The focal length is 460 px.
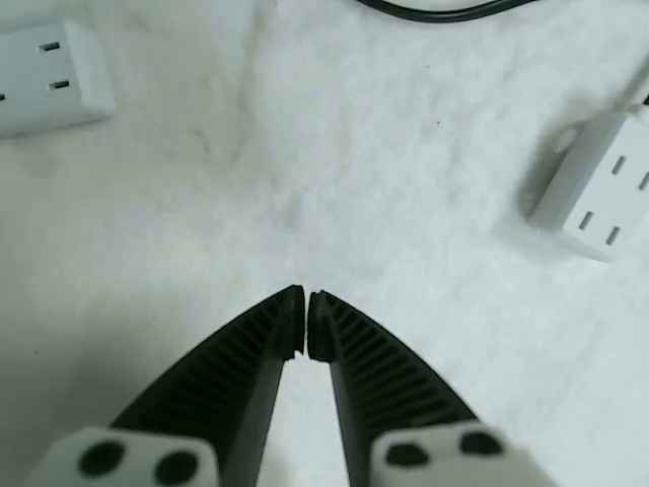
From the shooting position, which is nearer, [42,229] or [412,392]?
[412,392]

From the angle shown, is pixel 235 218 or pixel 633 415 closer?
pixel 235 218

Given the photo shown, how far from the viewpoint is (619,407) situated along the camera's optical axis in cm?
19.7

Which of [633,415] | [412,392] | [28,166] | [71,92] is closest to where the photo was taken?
[412,392]

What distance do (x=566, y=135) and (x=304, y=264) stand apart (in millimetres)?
114

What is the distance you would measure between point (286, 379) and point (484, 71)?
0.144m

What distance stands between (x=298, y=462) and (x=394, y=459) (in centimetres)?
13.4

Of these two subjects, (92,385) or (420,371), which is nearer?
(420,371)

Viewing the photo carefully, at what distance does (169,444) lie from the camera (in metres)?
0.074

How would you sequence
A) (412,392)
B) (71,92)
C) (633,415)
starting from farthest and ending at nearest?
(633,415) > (71,92) > (412,392)

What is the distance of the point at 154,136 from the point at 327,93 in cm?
6.6

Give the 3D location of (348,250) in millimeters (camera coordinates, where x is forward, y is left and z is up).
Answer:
(181, -6, -2)

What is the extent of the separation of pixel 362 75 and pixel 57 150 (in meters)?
0.117

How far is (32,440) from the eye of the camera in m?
0.185

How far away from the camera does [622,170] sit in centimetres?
16.1

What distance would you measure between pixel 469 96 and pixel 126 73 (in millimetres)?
128

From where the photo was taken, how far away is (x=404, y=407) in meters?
0.088

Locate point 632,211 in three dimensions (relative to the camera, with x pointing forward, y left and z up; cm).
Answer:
(16.3, -10.6, 1.2)

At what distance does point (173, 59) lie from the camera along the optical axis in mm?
168

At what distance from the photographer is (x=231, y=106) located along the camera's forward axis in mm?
171

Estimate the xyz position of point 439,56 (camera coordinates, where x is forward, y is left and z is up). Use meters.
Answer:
(0.173, -0.040, 0.071)

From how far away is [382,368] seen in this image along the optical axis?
10.0 centimetres

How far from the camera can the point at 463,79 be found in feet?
0.572
